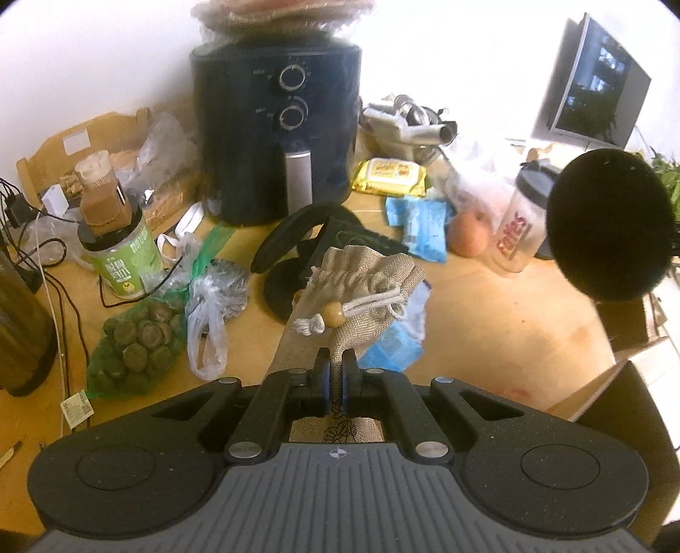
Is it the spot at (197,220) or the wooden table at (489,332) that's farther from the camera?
The spot at (197,220) is further away.
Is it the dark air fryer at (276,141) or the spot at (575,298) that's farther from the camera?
The spot at (575,298) is further away.
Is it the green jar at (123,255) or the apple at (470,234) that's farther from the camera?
The apple is further away.
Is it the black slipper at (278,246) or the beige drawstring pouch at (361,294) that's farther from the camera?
The black slipper is further away.
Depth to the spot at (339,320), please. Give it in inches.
5.9 in, roughly.
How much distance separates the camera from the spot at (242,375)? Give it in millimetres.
Around 343 mm.
